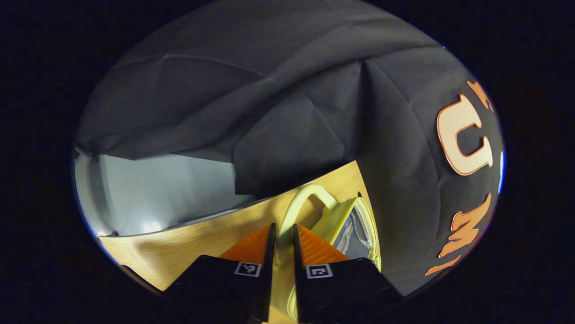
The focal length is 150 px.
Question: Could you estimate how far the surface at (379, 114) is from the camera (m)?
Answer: around 0.47 m

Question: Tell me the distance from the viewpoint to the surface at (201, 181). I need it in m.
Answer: around 0.74 m

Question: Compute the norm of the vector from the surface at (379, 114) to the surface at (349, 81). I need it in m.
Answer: around 0.20 m

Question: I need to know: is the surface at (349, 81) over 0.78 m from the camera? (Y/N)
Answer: N

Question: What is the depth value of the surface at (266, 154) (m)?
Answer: around 0.72 m

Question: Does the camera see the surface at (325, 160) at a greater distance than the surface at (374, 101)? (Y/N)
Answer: Y

